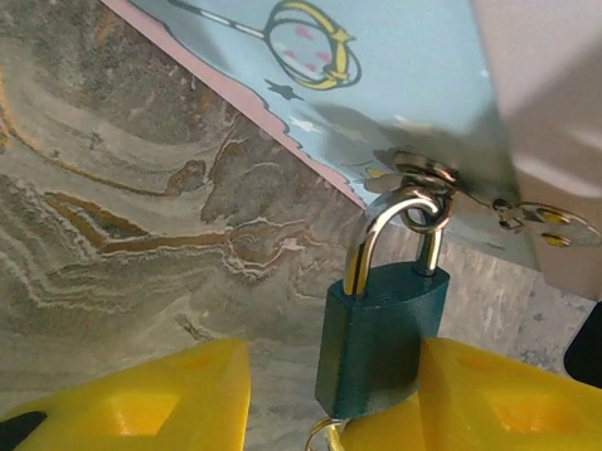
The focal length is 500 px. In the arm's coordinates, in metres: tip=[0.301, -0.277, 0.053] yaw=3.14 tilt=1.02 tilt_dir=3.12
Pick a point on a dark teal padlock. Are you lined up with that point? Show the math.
Dark teal padlock: pixel (379, 336)
Where the gripper would land if lowered vertically: (188, 295)
Offset right in the image: about -0.001 m
Offset up in the image: about 0.013 m (measured in the arm's xy plane; from this camera angle, the point appears below the landing spot)
Image right, in the arm's axes = (cos(yaw), sin(yaw)) = (cos(3.14), sin(3.14)) = (-1.000, 0.002)
Image up, in the arm's axes = (-sin(yaw), cos(yaw)) = (-0.002, -1.000)
Move = offset right * image right + offset up * image up = -0.001 * (-1.000, 0.002) + 0.013 * (-0.002, -1.000) = (0.001, -0.013) m
Goal = tip + move = (0.301, -0.277) + (0.001, -0.013) = (0.302, -0.290) m
Distance to move = sqrt(0.001^2 + (-0.013)^2) = 0.013 m
Lined up (within 0.02 m)? 0.013 < 0.02, so yes
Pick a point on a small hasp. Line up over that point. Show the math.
Small hasp: pixel (432, 173)
Where the gripper would land if lowered vertically: (188, 295)
Offset right in the image: about 0.016 m
Offset up in the image: about 0.036 m
Image right, in the arm's axes = (cos(yaw), sin(yaw)) = (cos(3.14), sin(3.14)) = (-1.000, 0.002)
Image up, in the arm's axes = (-sin(yaw), cos(yaw)) = (-0.002, -1.000)
Move = offset right * image right + offset up * image up = 0.016 * (-1.000, 0.002) + 0.036 * (-0.002, -1.000) = (-0.016, -0.036) m
Goal = tip + move = (0.301, -0.277) + (-0.016, -0.036) = (0.285, -0.313) m
Distance to move = sqrt((-0.016)^2 + (-0.036)^2) = 0.039 m
Lined up before the move (within 0.02 m)? 0.039 >= 0.02, so no
